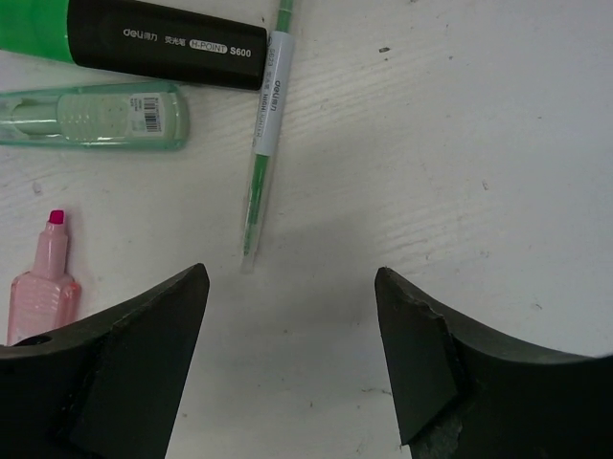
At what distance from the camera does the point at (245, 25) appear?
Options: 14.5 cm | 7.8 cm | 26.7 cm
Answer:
14.5 cm
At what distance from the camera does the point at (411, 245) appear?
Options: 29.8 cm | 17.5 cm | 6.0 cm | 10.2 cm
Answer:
17.5 cm
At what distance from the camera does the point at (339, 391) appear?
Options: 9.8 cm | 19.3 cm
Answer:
19.3 cm
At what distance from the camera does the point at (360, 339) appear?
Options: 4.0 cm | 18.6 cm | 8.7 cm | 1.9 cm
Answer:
18.6 cm
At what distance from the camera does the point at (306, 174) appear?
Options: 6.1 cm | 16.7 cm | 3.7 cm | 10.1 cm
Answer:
16.7 cm
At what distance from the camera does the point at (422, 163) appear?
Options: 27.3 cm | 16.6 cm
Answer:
16.6 cm
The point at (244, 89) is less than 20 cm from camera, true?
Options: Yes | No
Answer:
Yes
